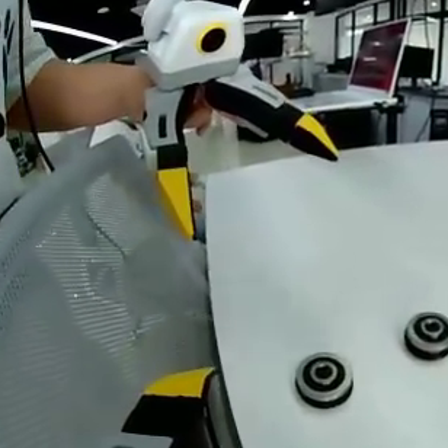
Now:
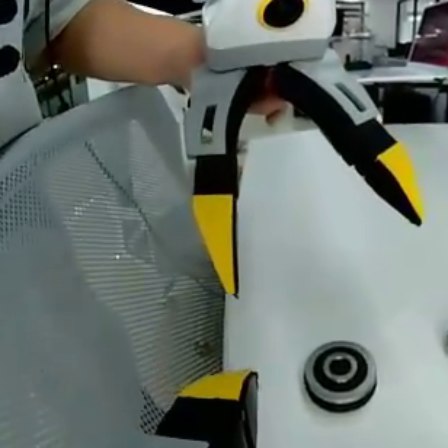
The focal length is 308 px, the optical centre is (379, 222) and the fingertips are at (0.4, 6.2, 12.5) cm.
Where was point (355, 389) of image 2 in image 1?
[337, 388]
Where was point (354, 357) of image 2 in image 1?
[333, 363]
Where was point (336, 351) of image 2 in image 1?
[319, 360]
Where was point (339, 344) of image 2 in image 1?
[320, 354]
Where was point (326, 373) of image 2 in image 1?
[313, 378]
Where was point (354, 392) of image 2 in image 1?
[336, 390]
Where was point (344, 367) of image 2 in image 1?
[327, 372]
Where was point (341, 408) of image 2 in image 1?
[328, 404]
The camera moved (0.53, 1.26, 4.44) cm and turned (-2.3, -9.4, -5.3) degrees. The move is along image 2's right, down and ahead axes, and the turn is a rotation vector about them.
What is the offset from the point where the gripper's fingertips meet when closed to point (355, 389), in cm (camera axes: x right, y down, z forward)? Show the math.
Match in image 1: (337, 388)
Lens distortion: too large to triangulate
Estimated depth ~ 15.1 cm
Right of the camera ~ -1.3 cm
Down from the camera ~ 9.1 cm
From the fingertips = (right, down, depth) - fingertips = (-1.3, 9.1, 15.1) - (0.4, 6.2, 12.5) = (-1.7, 2.9, 2.6) cm
Between the fingers? no
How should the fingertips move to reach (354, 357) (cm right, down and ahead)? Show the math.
Match in image 1: (333, 363)
Lens distortion: too large to triangulate
Estimated depth ~ 16.9 cm
Right of the camera ~ -1.5 cm
Down from the camera ~ 7.9 cm
From the fingertips = (right, down, depth) - fingertips = (-1.5, 7.9, 16.9) - (0.4, 6.2, 12.5) = (-1.9, 1.7, 4.4) cm
Between the fingers? no
